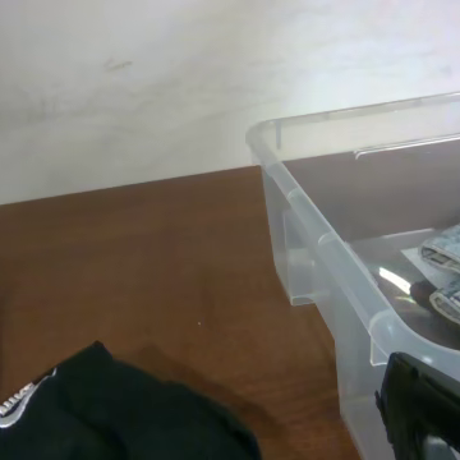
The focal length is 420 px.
tool tip to the black garment near (102, 413), in tool frame
=> left by 4.7 cm, down by 12.6 cm, forward by 9.7 cm
How far across, left or right, is the container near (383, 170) from the jaws?
=> right by 17.6 cm
How far to go forward till I'm level with the container?
=> 28.2 cm
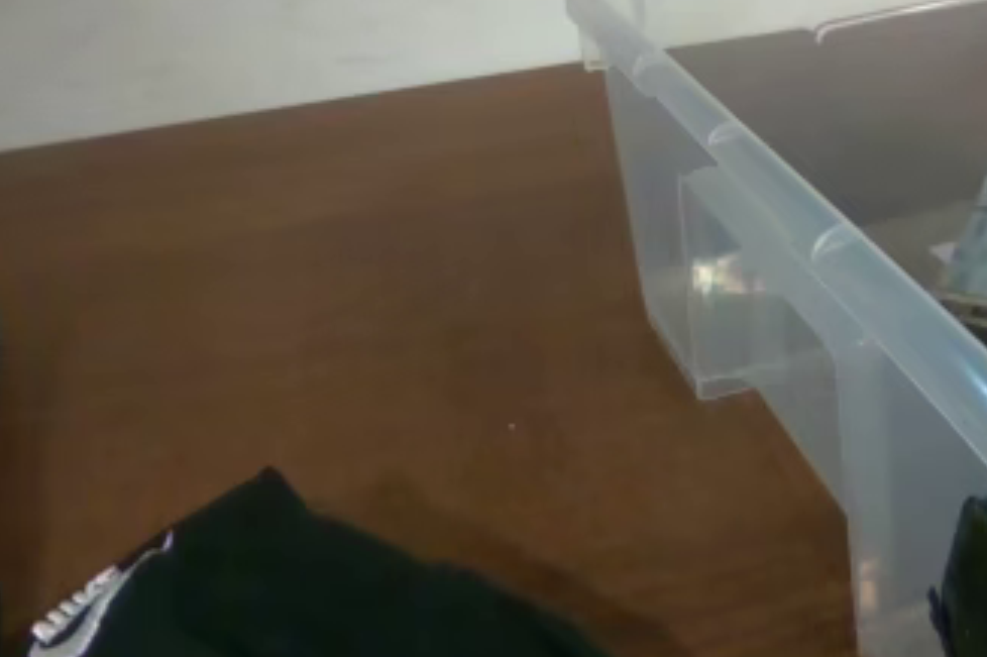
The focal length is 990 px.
tool tip to the black garment near (289, 640), in tool frame
=> left by 4.6 cm, down by 12.7 cm, forward by 9.7 cm
How far across, left or right, is the white logo from the jaws?
=> left by 9.8 cm
How far to go forward till I'm level with the white logo?
=> 9.5 cm
